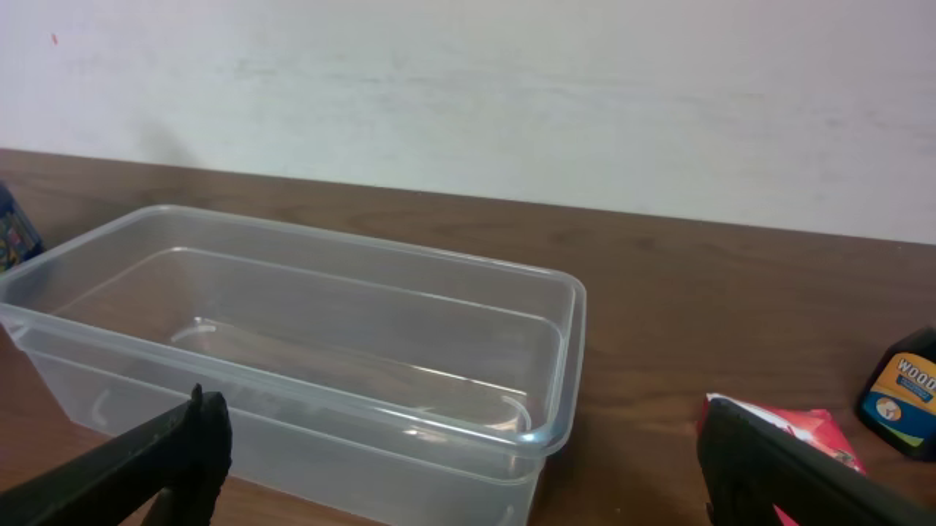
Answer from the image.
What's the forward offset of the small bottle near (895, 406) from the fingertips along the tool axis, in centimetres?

16.0

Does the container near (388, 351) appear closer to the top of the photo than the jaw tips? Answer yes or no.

yes

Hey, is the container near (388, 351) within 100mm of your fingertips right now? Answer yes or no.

no

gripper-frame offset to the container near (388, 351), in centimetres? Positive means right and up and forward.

-5.7, -13.3, 21.6

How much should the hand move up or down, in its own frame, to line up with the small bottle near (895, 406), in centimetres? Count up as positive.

-13.4

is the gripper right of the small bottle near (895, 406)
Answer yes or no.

no

